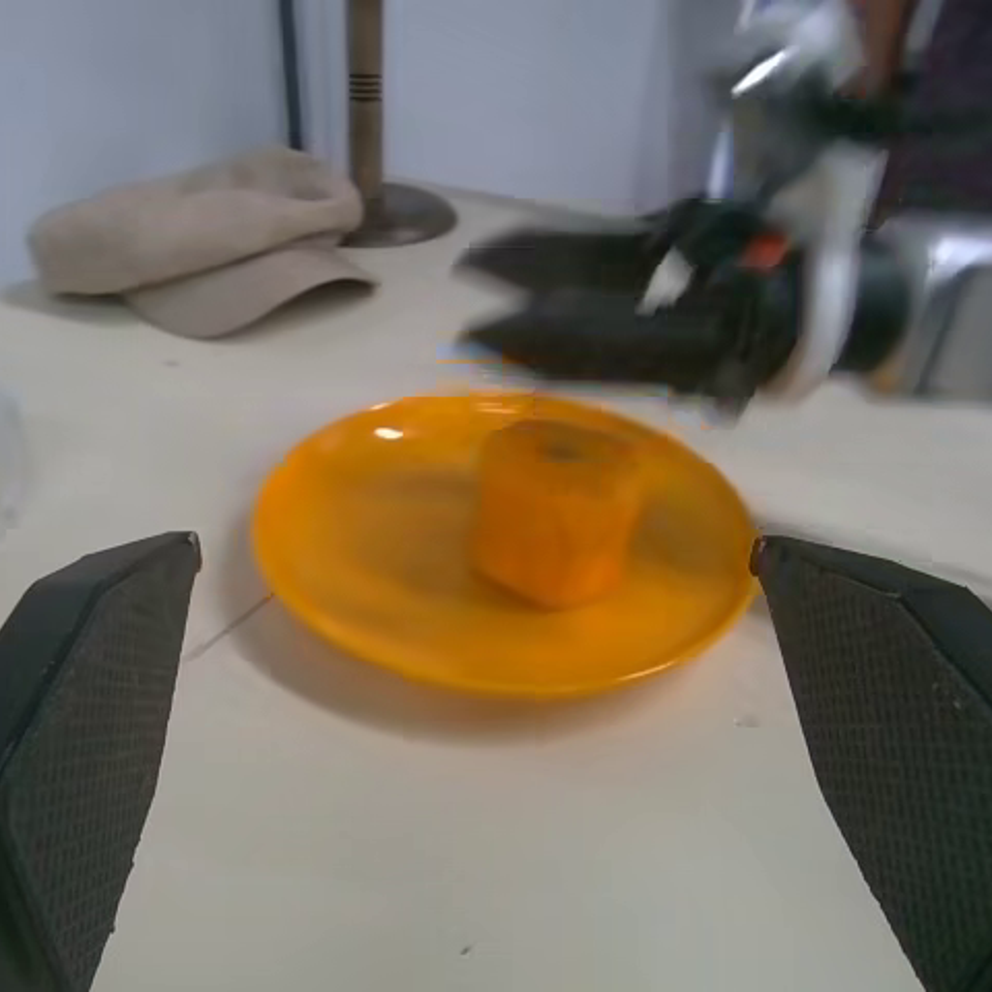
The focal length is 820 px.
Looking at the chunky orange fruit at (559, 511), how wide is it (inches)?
Something like 2.4 in.

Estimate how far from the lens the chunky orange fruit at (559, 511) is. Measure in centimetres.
Depth: 27.3 cm.

